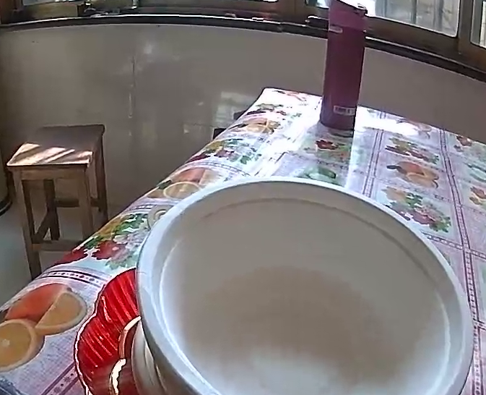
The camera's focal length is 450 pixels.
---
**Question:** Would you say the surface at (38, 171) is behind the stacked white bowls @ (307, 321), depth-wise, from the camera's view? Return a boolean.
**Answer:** True

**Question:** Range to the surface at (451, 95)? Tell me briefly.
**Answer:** About 138.5 cm from the camera.

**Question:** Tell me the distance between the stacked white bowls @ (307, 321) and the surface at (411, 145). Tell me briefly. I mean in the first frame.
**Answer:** approx 60.4 cm

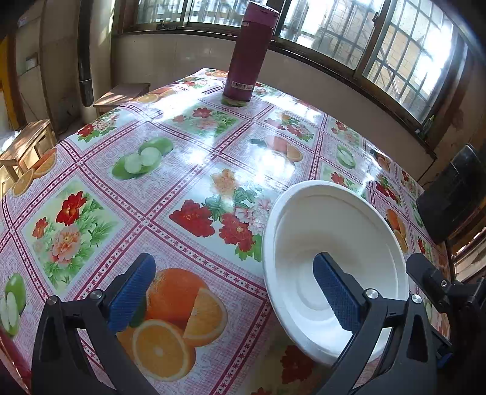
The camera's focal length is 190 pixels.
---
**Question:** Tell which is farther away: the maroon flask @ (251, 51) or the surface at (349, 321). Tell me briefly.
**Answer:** That would be the maroon flask @ (251, 51).

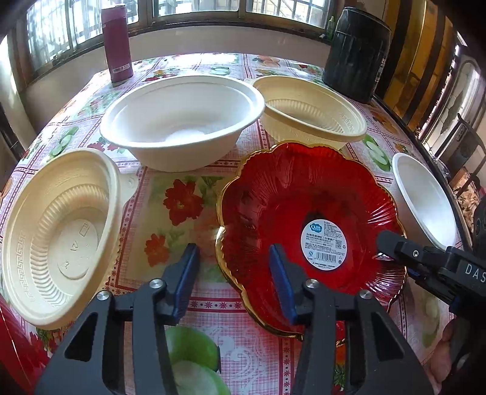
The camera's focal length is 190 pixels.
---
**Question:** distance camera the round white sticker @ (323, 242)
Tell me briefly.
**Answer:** Close to 13.6 cm.

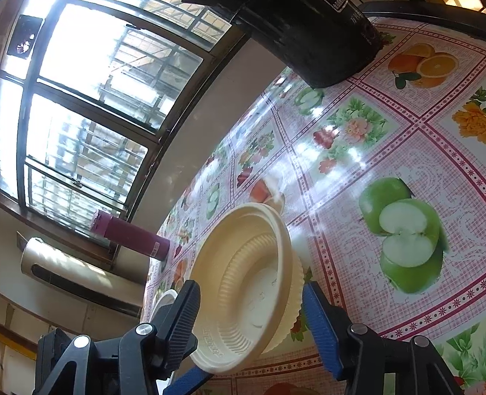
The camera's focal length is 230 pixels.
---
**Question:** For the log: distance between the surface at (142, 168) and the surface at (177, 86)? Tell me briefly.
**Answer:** It's about 59.9 cm.

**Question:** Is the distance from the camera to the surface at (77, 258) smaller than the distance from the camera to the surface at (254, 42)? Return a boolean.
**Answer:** False

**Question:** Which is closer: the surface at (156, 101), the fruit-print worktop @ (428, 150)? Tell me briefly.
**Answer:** Pretty sure it's the fruit-print worktop @ (428, 150).

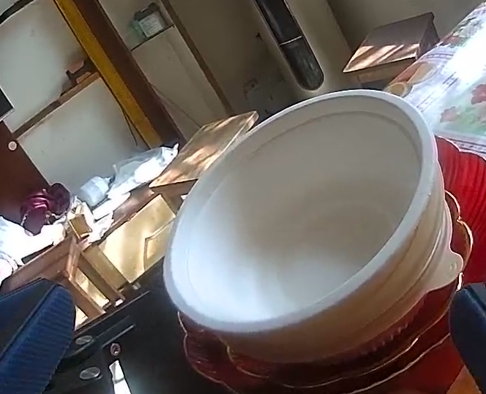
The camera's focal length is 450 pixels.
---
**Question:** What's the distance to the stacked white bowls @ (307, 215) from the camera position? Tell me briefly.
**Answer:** I'd say 27.3 cm.

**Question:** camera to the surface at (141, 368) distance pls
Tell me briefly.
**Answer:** The depth is 32.0 cm.

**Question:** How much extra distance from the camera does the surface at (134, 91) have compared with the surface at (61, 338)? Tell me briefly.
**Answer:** Looks like 192.8 cm.

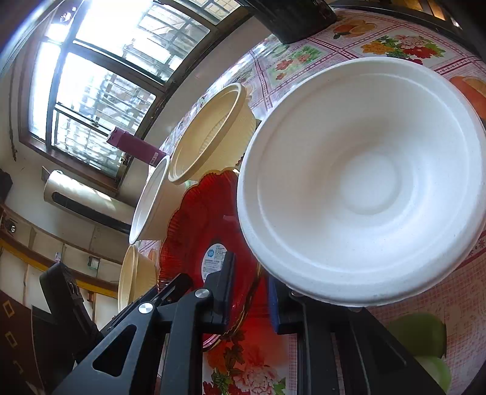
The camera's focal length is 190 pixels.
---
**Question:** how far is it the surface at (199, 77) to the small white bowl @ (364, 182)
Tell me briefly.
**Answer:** It comes to 128.2 cm.

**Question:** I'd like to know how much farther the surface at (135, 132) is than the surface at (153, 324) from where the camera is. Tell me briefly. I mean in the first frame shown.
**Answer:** Estimated 166.4 cm.

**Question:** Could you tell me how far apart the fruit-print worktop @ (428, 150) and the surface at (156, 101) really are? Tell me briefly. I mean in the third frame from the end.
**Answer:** About 138.9 cm, straight-line.

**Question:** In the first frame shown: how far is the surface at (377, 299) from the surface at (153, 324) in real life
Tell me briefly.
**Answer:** 13.0 cm or so.

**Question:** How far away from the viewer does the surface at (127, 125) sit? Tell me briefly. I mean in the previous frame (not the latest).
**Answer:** 210.8 cm from the camera.

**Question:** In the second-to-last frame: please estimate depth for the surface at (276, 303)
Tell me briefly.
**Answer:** It's 23.9 cm away.

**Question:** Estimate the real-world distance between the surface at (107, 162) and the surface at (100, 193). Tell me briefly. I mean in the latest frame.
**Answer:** Close to 35.6 cm.

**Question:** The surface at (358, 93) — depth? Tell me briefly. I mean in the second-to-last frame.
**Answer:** The surface at (358, 93) sits about 24.1 cm away.

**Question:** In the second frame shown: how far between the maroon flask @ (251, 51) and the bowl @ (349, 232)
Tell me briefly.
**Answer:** Looks like 35.0 cm.

